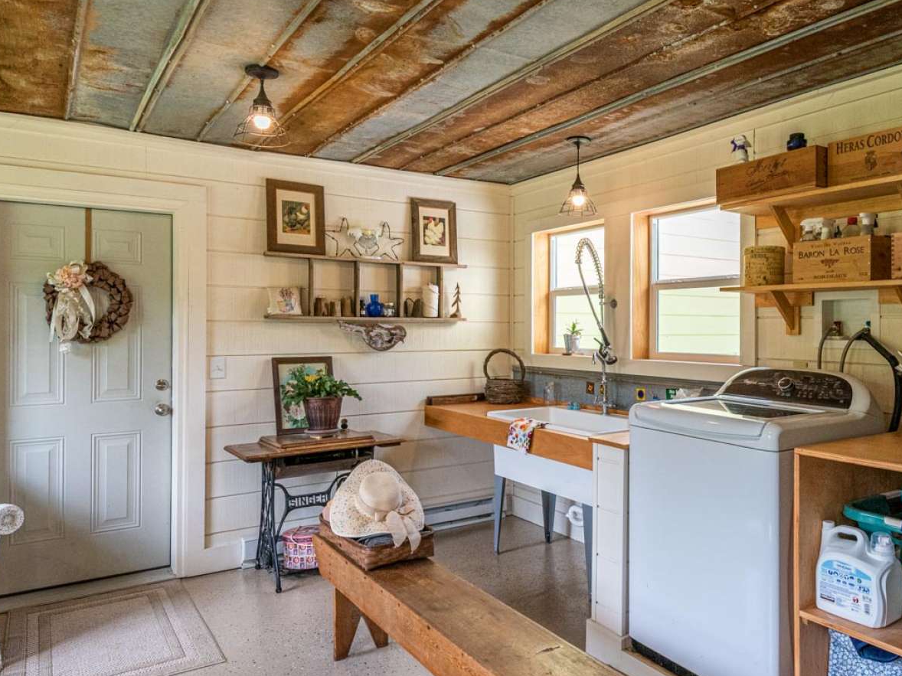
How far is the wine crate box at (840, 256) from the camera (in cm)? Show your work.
Edges: (790, 260), (890, 257)
Physical size ≈ 35.5 cm
Size in pixels = sqrt((890 - 790)^2 + (260 - 257)^2) = 100 px
Focal length ≈ 720 px
Distance = focal length * physical size / size in pixels = 720 * 35.5 / 100 = 255.6 cm
